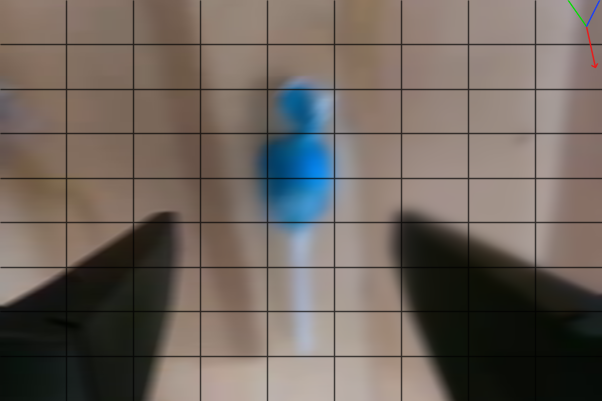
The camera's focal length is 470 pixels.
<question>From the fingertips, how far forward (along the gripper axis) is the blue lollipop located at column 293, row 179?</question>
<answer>Roughly 1.8 cm ahead of the tips.</answer>
